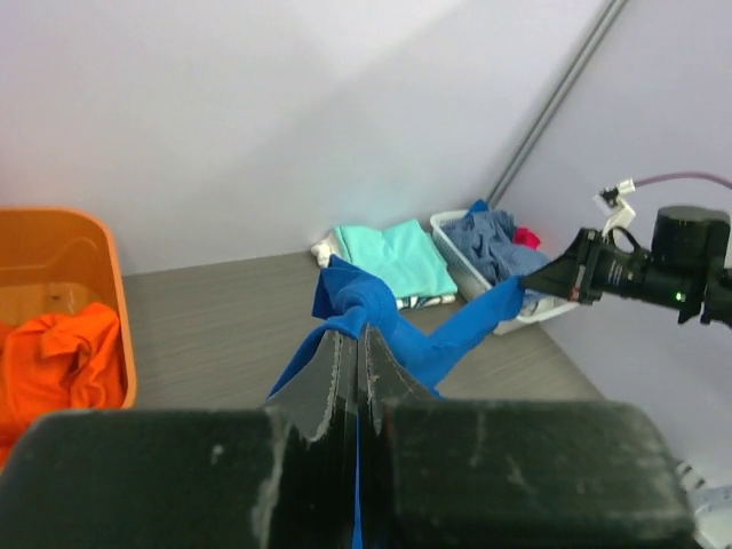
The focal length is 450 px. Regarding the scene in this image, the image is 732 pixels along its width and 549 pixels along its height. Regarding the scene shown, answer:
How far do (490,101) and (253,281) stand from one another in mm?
604

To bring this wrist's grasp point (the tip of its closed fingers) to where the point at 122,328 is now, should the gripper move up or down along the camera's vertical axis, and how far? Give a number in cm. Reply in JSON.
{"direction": "down", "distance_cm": 4.5}

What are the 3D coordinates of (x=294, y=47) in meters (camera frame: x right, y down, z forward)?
(-0.105, -0.331, 0.644)

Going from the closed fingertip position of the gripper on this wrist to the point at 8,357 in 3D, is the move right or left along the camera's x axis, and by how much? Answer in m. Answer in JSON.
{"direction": "left", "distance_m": 0.405}

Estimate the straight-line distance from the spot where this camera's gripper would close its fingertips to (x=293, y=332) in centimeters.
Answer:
68.9

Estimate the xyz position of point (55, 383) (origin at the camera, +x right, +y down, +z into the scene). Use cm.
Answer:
(-35.4, 12.1, 50.4)

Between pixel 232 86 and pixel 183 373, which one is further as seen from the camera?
pixel 183 373

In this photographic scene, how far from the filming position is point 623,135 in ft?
3.094

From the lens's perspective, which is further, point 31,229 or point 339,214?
point 339,214

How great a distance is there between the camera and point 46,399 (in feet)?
1.614

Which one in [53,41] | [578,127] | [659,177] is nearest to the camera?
[53,41]

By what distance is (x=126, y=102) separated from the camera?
0.589 meters

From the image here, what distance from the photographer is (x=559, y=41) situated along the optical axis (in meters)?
0.890

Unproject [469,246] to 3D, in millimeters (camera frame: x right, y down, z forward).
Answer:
(234, -70, 1028)

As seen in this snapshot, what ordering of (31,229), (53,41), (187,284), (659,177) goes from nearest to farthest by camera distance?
(53,41) → (31,229) → (187,284) → (659,177)

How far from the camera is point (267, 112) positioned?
700 millimetres

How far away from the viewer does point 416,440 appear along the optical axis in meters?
0.033

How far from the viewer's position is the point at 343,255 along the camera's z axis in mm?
960

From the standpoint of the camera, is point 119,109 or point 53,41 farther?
point 119,109

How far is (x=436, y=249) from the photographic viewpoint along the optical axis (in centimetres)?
106.3

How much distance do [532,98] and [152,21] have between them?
2.514 ft

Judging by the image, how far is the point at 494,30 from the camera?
31.30 inches

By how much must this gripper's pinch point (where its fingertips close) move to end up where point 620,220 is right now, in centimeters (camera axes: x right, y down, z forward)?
(32.9, -9.1, 42.3)

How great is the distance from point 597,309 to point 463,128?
1.706 ft

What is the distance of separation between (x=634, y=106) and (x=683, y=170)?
0.551ft

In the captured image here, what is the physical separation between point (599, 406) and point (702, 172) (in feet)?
3.370
